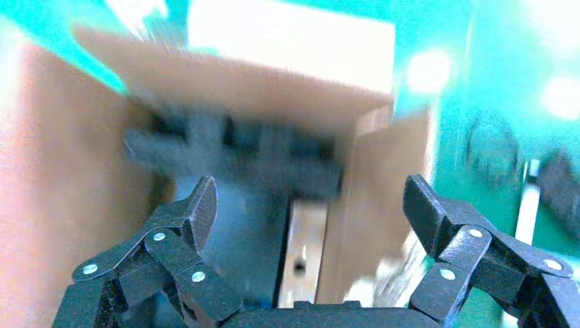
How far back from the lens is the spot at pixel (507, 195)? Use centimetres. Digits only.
39.8

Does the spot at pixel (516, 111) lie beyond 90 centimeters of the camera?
No.

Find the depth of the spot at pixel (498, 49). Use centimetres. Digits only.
39.4

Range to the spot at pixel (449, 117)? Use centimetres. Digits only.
38.6

